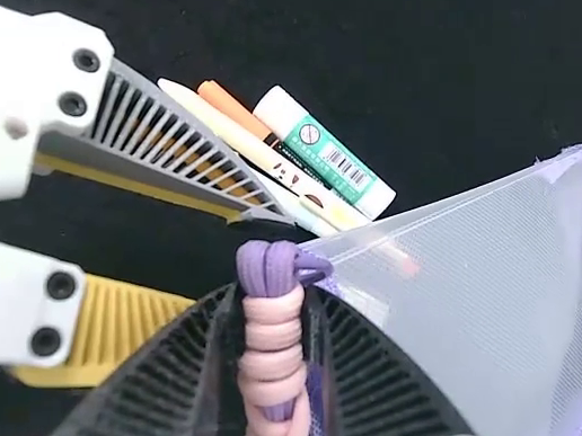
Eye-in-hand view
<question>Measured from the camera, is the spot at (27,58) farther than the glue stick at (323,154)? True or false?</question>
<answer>false</answer>
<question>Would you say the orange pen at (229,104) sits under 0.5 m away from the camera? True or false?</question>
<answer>true</answer>
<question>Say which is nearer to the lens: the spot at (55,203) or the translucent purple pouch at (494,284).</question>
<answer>Pretty sure it's the spot at (55,203).</answer>
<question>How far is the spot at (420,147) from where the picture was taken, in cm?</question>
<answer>27.1 cm, roughly.</answer>
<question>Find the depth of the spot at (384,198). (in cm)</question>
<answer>It's roughly 25.6 cm from the lens.</answer>
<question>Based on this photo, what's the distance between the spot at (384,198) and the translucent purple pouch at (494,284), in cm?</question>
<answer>7.6 cm</answer>
